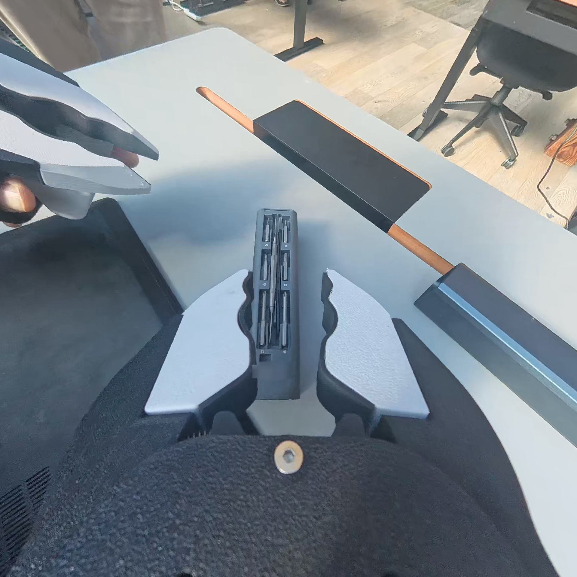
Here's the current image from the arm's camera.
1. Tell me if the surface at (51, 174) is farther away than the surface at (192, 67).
No.
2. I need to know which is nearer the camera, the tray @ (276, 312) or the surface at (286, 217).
The tray @ (276, 312).
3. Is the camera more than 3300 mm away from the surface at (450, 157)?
No.
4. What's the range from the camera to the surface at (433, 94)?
1880 mm.
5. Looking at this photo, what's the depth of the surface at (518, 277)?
266 mm.
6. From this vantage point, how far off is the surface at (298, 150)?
335 mm.
